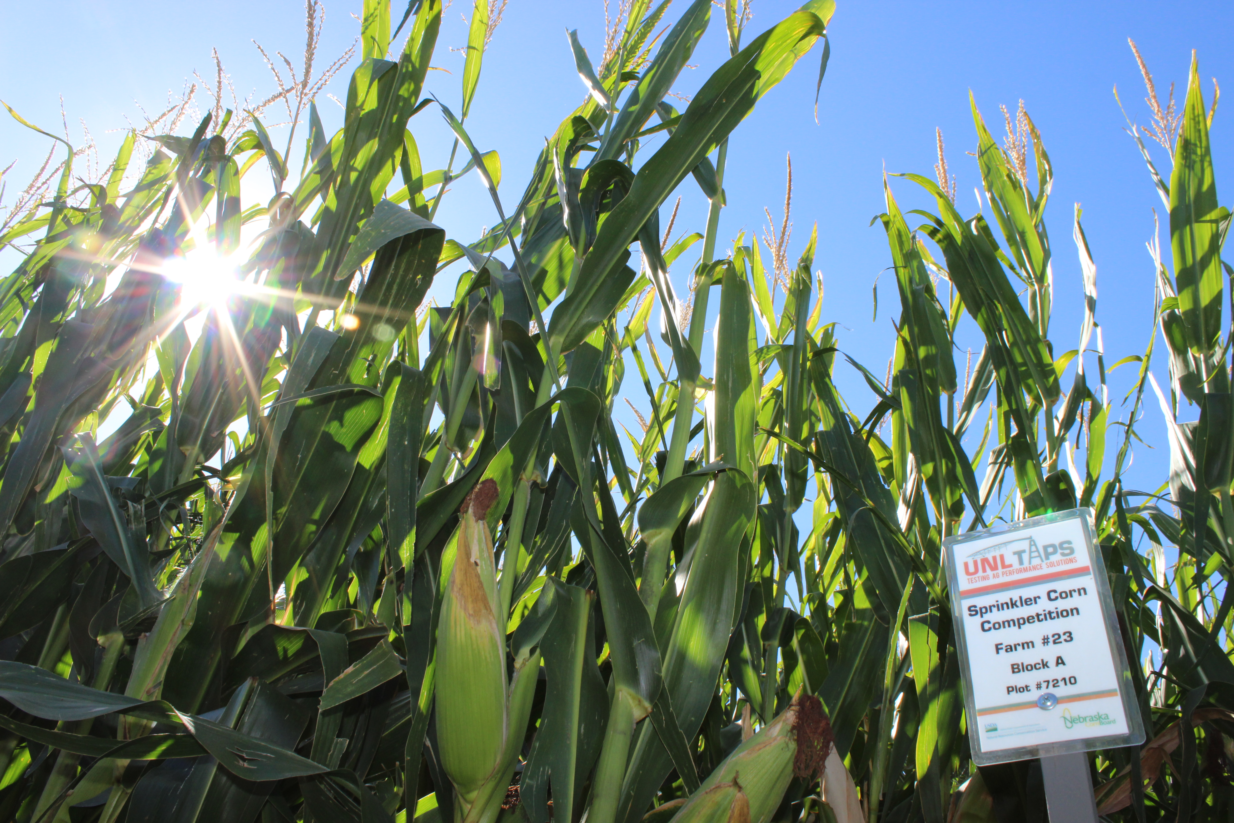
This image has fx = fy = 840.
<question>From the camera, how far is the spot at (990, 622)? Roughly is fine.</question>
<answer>96 centimeters</answer>
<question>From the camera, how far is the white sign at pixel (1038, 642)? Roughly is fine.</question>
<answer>92 centimeters</answer>
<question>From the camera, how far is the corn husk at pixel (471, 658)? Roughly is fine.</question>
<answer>77 centimeters</answer>
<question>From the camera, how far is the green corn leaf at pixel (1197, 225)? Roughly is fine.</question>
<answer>127 centimeters</answer>
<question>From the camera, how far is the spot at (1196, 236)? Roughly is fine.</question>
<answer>128 centimeters</answer>
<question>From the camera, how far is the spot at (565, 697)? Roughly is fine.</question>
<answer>86 centimeters</answer>
